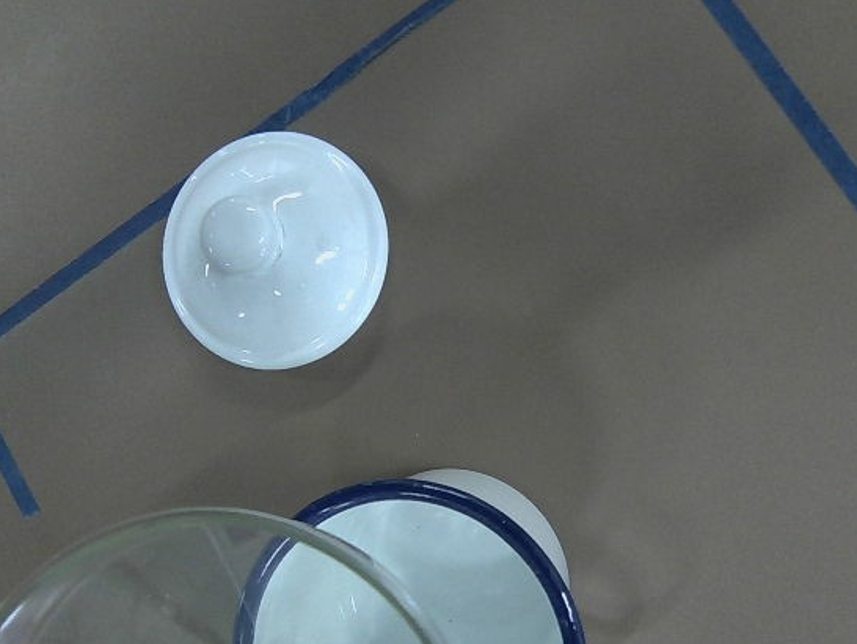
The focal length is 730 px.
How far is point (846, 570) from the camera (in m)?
0.283
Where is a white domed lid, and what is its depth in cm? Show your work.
Pixel: (277, 228)
Edges: (275, 132), (275, 368)
Span in the image = 368 - 132 = 236 px
True span ~ 10.4 cm
Depth = focal length * true span / span in the image = 730 * 10.4 / 236 = 32.2 cm
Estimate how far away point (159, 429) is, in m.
0.348
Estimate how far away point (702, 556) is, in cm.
29.4
